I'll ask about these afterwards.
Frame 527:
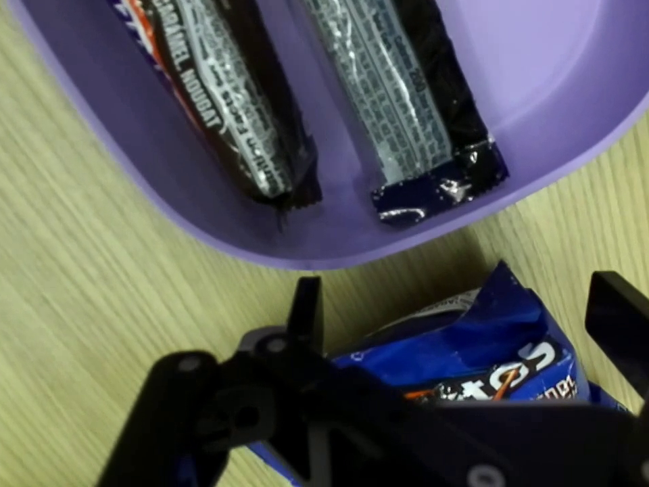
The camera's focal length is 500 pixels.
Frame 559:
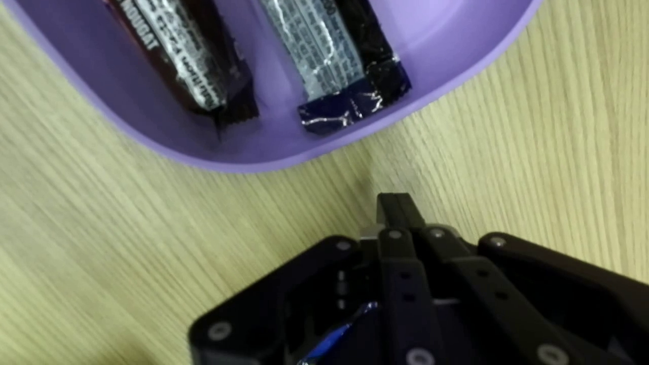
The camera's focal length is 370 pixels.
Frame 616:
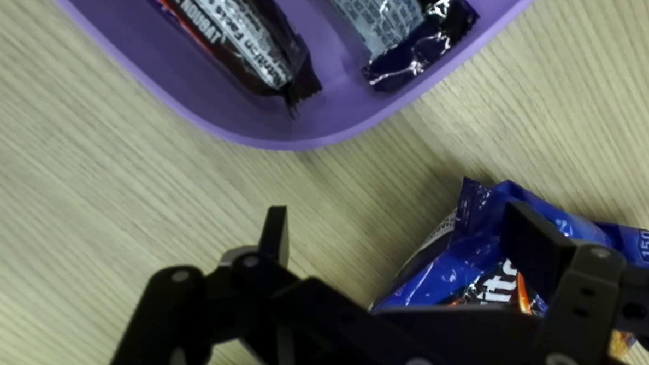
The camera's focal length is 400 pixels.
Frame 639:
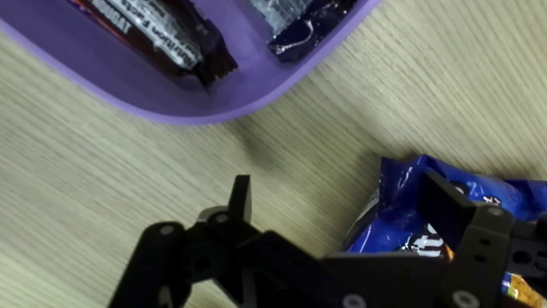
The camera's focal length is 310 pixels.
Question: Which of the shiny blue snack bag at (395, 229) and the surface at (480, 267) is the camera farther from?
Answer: The shiny blue snack bag at (395, 229) is more distant.

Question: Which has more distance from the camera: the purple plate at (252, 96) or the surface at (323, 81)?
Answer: The surface at (323, 81) is further.

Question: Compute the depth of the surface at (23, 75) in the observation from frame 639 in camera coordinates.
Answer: About 149 millimetres from the camera.

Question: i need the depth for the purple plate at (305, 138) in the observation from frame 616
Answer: Depth: 155 millimetres.

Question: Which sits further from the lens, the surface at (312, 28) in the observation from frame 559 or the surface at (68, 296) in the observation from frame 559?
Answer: The surface at (68, 296) in the observation from frame 559, it's more distant.

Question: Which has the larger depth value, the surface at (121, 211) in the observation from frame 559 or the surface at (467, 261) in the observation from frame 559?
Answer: Probably the surface at (121, 211) in the observation from frame 559.

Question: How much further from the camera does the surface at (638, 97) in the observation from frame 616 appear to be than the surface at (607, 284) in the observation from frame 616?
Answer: About 97 millimetres.

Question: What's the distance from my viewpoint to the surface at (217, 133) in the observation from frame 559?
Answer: It's 153 millimetres away.

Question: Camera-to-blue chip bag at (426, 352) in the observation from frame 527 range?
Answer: About 168 millimetres from the camera.

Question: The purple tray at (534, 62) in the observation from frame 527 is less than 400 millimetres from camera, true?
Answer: Yes

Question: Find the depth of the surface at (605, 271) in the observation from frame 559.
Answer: 105 millimetres or so.

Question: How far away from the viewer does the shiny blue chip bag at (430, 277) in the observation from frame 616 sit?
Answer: Maybe 171 millimetres.

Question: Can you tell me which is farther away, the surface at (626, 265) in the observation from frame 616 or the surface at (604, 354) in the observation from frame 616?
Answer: The surface at (626, 265) in the observation from frame 616 is further away.

